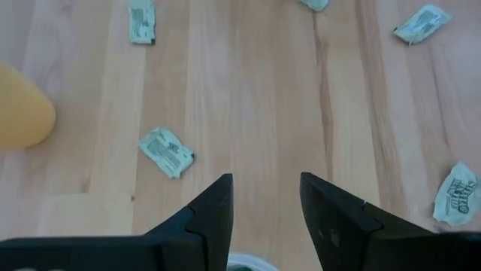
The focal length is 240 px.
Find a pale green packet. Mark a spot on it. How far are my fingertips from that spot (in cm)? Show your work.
Where the fingertips would meet: at (264, 181), depth ≈ 11.0 cm
Pale green packet: at (430, 18), depth ≈ 25.7 cm
Ahead = object depth − fingertip depth = 25.7 − 11.0 = 14.7 cm
Right of the fingertips ≈ 19.1 cm
Down from the fingertips ≈ -14.7 cm
Straight-line distance = √(ahead² + right² + down²) = √(14.7² + 19.1² + (-14.7)²) = 28.2 cm
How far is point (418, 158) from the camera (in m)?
0.231
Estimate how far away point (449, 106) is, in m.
0.240
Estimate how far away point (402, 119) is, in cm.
24.0
